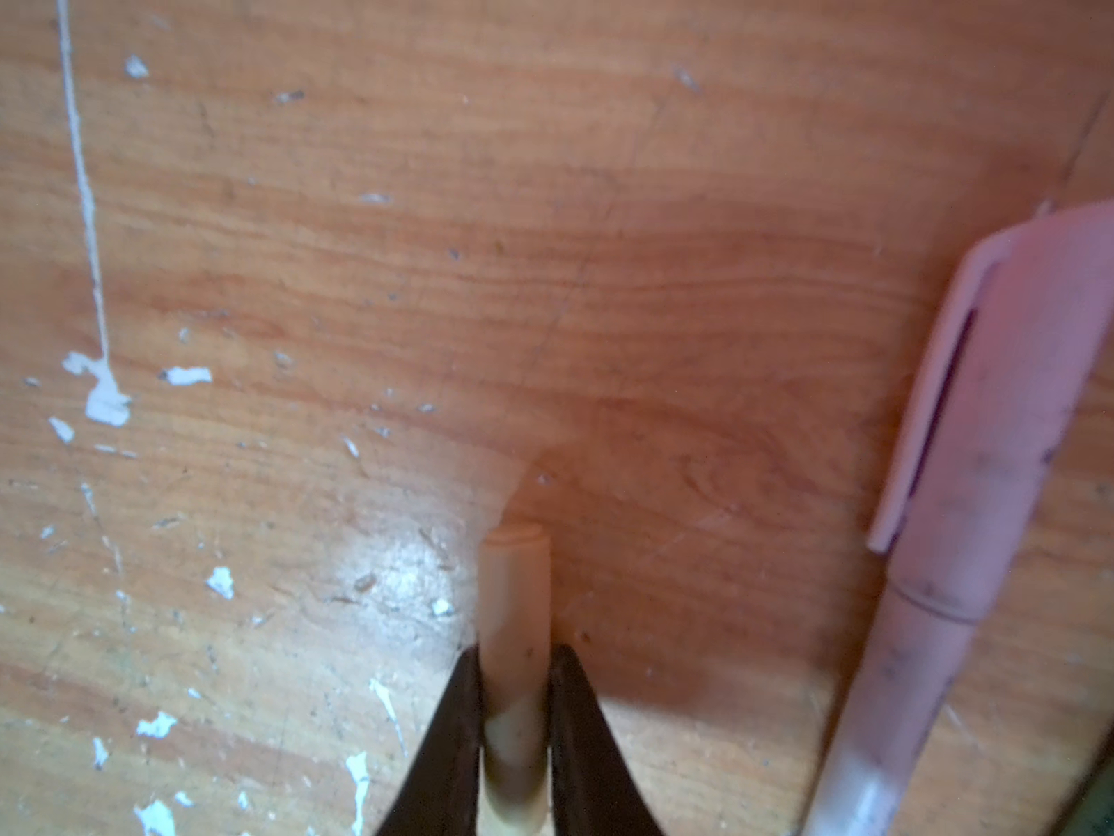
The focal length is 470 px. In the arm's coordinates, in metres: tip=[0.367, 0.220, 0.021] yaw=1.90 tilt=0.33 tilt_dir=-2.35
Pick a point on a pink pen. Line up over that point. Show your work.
Pink pen: at (1026, 315)
Where the gripper would land: (511, 672)
Offset right in the image ~ 0.074 m
Offset up in the image ~ 0.066 m
Image right, in the arm's axes = (cos(yaw), sin(yaw)) = (cos(1.90), sin(1.90)) = (-0.323, 0.946)
Image up, in the arm's axes = (-sin(yaw), cos(yaw)) = (-0.946, -0.323)
Move = offset right * image right + offset up * image up = 0.074 * (-0.323, 0.946) + 0.066 * (-0.946, -0.323) = (-0.086, 0.049) m
Target = tip + move = (0.367, 0.220) + (-0.086, 0.049) = (0.281, 0.269) m
Length of the move = sqrt((-0.086)**2 + 0.049**2) = 0.099 m
Lined up already (within 0.02 m)? 0.099 >= 0.02, so no
